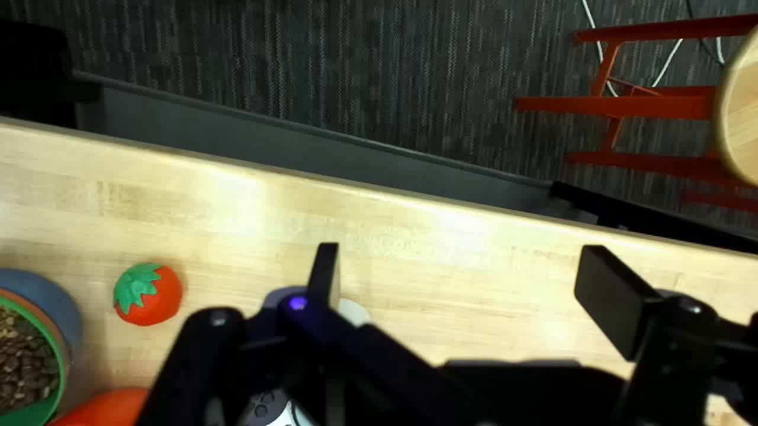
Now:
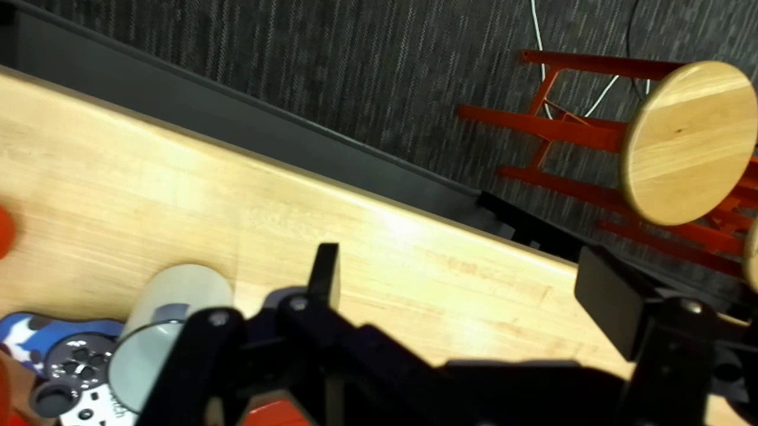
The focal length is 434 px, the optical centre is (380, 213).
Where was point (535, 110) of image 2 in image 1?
[599, 90]
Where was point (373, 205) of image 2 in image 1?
[489, 215]
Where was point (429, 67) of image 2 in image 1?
[479, 67]
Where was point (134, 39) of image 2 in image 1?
[202, 93]
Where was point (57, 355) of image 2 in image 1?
hidden
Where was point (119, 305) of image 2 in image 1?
hidden
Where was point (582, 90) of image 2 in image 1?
[645, 60]
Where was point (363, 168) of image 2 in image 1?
[429, 177]
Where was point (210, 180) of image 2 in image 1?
[336, 215]
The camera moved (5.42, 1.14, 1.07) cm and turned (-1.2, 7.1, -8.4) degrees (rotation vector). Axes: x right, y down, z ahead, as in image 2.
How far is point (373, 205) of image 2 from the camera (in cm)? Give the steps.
Match in image 1: (489, 215)
Lens distortion: small
Without the rotation = (489, 215) rotated by (1.2, -7.1, 8.4) degrees = (433, 218)
Shift in x = 433 - 373 = 60 px
Pixels from centre = 433 - 380 = 53 px
Depth = (focal length * move right - pixels from centre * move ahead) / shift = (434 * 5.42 - 53 * 1.07) / 60 = (2352.28 - 56.71) / 60 = 2295.57 / 60 = 38.3 cm
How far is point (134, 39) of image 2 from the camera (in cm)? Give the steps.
Match in image 1: (202, 93)
Lens distortion: small
Without the rotation = (202, 93) rotated by (1.2, -7.1, 8.4) degrees = (156, 45)
Shift in x = 156 - 134 = 22 px
Pixels from centre = 156 - 380 = -224 px
Depth = (focal length * move right - pixels from centre * move ahead) / shift = (434 * 5.42 - (-224) * 1.07) / 22 = (2352.28 - (-239.68)) / 22 = 2591.96 / 22 = 117.8 cm
